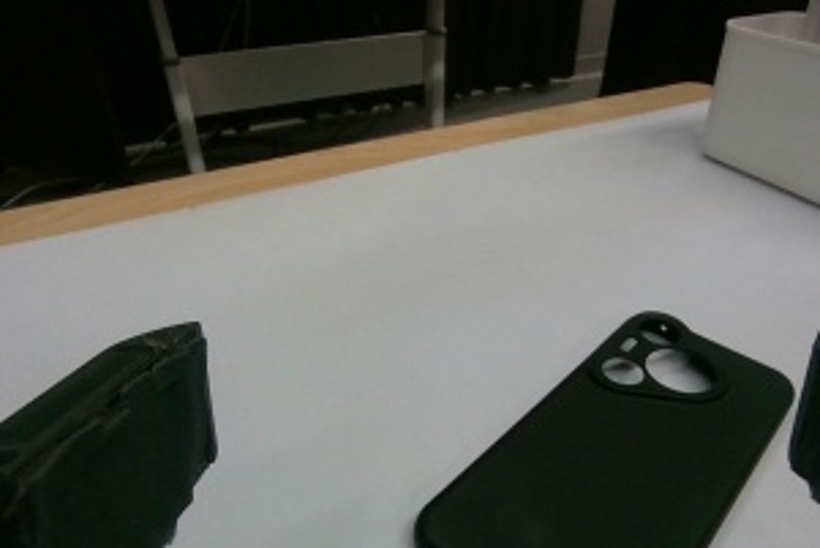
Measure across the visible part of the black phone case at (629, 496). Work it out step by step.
Actual size ≈ 7.5 cm
Edge pixels: (512, 428), (707, 542)
Apparent size = √((707 - 512)² + (542 - 428)²) = 226 px
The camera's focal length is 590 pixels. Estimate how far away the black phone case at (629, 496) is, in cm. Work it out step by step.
Distance from the camera = focal length · actual size / apparent size = 590 · 7.5 / 226 = 19.6 cm
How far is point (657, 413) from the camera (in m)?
0.23
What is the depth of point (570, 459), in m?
0.21
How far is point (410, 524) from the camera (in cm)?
20.2
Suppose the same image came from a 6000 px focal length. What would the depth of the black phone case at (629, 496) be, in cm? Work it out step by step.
Distance from the camera = focal length · actual size / apparent size = 6000 · 7.5 / 226 = 199.1 cm
